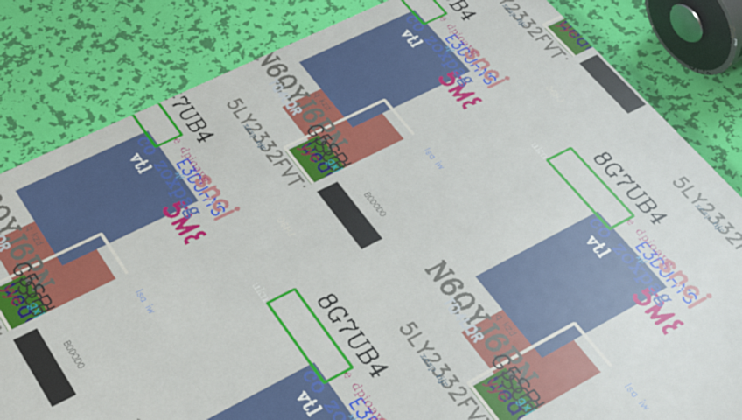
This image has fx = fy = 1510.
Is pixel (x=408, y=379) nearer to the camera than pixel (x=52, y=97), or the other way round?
pixel (x=408, y=379)
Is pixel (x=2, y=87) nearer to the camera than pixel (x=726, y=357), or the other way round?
pixel (x=726, y=357)
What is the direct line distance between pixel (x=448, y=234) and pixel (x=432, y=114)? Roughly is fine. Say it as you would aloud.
four centimetres
